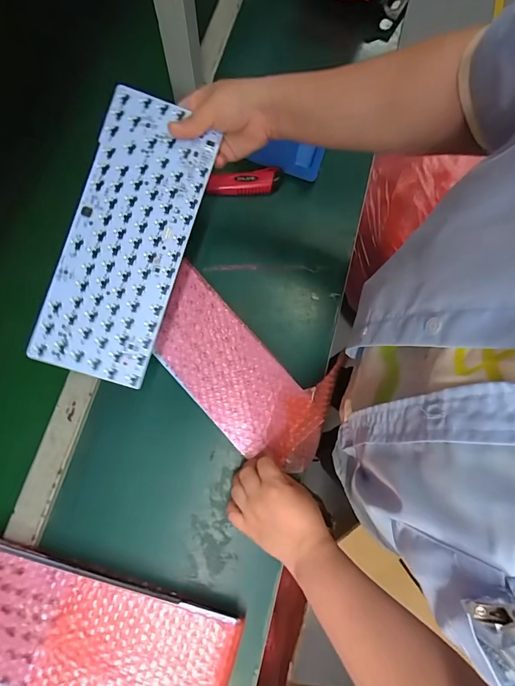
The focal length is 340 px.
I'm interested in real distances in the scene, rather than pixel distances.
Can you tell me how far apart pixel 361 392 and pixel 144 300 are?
24.7 centimetres

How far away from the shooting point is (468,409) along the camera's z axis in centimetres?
17.5

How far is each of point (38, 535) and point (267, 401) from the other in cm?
32.7

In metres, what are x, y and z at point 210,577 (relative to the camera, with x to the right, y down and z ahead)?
(-0.059, 0.294, 0.426)

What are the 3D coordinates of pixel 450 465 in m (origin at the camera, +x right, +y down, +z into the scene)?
(0.099, 0.063, 0.174)

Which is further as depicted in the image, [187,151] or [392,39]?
[392,39]

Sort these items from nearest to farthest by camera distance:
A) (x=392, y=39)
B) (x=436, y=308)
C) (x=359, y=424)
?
1. (x=436, y=308)
2. (x=359, y=424)
3. (x=392, y=39)

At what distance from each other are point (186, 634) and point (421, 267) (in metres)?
0.45

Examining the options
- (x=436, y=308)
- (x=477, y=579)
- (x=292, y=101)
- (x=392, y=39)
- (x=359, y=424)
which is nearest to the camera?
(x=477, y=579)

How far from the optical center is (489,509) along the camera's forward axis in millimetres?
151

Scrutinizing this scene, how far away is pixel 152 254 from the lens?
0.37 m

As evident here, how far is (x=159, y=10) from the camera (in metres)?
0.43

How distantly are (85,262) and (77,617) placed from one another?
392 mm

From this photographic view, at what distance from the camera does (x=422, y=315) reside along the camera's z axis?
22.3 centimetres

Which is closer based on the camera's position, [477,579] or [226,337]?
[477,579]

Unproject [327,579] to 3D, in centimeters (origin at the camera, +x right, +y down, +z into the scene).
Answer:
(6.7, 22.7, 32.5)

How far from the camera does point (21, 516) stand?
421 millimetres

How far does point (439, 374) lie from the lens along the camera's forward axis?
7.83 inches

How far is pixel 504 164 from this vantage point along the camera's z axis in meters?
0.20

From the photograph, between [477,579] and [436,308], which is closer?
[477,579]

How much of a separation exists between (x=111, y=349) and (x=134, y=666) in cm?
34.8

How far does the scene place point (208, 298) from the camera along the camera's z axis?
494mm

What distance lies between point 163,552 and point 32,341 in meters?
0.30
